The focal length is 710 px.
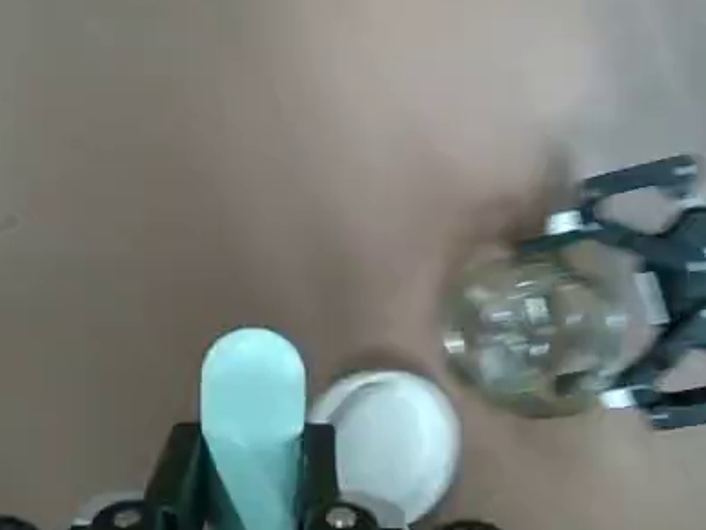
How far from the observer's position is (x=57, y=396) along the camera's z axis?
1.072ft

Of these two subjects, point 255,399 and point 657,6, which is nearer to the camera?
point 255,399

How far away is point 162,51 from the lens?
343 mm

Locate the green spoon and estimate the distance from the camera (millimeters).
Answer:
(252,459), 141 millimeters

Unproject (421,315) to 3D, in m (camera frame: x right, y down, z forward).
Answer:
(0.038, 0.029, 0.412)

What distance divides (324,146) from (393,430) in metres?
0.161

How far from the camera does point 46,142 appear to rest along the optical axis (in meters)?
0.321

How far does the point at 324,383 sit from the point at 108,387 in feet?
0.376

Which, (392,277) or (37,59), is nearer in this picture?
(37,59)

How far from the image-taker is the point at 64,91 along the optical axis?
0.323 metres

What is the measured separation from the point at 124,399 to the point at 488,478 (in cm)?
22.2

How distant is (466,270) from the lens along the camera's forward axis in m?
0.424

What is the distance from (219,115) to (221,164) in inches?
1.00

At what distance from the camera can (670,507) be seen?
50.0cm

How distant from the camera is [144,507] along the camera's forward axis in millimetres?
112

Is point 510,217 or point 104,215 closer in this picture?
point 104,215

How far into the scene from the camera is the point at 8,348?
31.6 cm

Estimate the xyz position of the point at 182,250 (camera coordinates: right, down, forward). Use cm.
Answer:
(-8.6, -0.7, 35.1)
